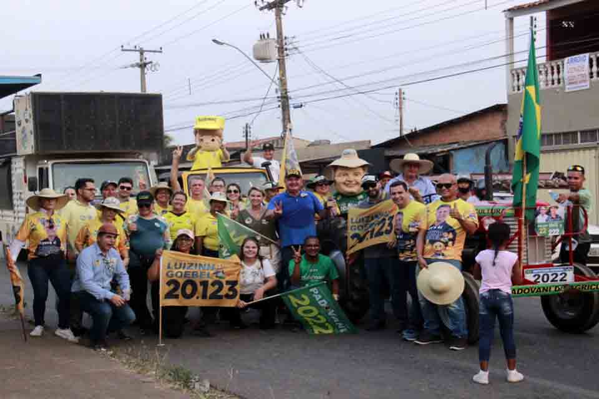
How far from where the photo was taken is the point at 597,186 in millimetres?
21609

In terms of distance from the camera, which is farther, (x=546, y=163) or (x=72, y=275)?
(x=546, y=163)

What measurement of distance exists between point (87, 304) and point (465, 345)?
4.00 m

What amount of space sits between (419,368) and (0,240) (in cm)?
1604

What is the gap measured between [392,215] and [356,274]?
122 cm

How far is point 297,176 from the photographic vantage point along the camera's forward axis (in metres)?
9.73

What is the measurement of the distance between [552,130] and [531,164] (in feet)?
52.0

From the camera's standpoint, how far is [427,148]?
27.4 meters

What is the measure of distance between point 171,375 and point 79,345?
2.01 m

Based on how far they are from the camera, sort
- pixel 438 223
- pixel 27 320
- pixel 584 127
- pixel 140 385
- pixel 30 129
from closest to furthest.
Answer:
pixel 140 385 → pixel 438 223 → pixel 27 320 → pixel 30 129 → pixel 584 127

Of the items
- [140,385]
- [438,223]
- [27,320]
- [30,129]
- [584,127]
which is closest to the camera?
[140,385]

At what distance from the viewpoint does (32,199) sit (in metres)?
9.35

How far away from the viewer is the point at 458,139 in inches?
1085

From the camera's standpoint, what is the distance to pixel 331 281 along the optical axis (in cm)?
957

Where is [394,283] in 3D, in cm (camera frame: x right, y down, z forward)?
(106, 95, 919)

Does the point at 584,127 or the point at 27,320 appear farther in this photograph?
the point at 584,127

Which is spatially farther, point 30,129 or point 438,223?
point 30,129

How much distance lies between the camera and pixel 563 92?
23.3m

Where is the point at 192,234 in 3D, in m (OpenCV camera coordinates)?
(-1.25, 0.41, 9.57)

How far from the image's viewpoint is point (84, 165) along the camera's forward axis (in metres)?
15.8

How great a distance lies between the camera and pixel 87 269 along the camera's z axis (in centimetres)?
867

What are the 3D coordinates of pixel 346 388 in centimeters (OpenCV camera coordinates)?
(39, 158, 685)

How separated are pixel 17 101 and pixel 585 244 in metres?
12.0
